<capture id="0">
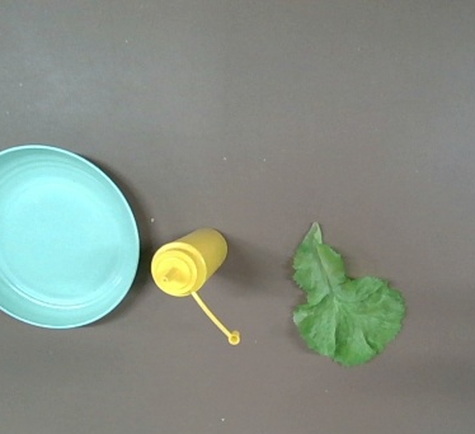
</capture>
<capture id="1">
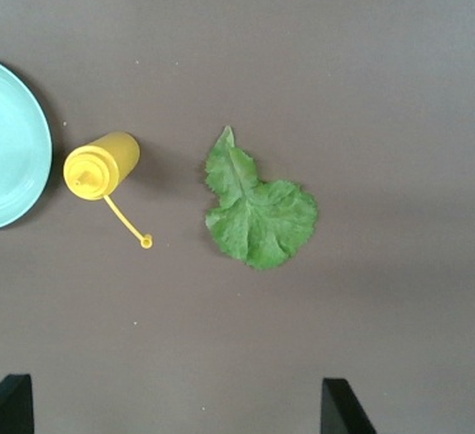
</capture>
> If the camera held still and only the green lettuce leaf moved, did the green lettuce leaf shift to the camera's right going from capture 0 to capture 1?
no
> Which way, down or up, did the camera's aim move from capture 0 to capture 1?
down
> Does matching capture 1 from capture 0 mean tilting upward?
no
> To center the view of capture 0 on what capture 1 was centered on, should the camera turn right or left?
right
